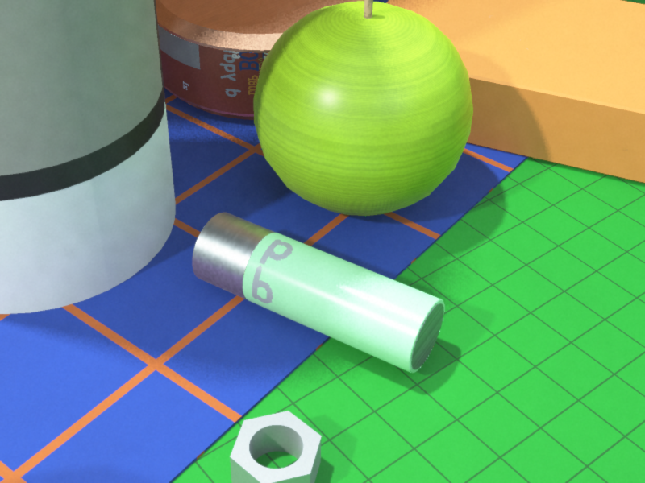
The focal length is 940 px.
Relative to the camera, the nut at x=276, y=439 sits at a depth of 0.23 m.
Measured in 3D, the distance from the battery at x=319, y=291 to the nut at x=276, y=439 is 0.04 m.
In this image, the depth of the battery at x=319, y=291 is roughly 0.25 m.
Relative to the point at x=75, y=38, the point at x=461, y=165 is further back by 0.10 m.
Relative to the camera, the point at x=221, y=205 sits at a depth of 0.31 m.
